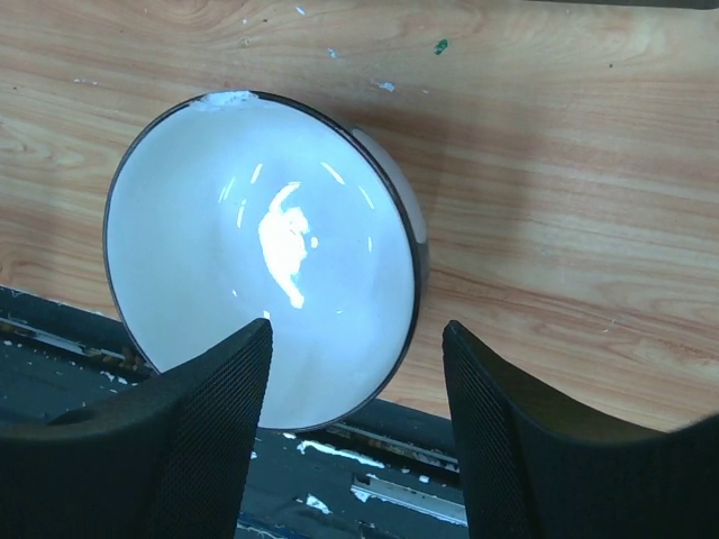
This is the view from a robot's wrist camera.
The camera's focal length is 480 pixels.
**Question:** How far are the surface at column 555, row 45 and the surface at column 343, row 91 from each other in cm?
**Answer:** 8.3

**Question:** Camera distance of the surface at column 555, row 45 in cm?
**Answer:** 17.2

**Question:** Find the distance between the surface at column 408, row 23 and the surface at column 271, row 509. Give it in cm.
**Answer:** 24.8

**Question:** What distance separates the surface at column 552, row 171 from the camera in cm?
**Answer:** 18.3

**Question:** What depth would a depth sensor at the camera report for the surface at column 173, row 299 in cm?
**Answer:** 18.8

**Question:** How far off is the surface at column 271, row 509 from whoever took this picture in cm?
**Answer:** 26.4

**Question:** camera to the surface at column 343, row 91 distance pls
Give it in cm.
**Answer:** 19.8

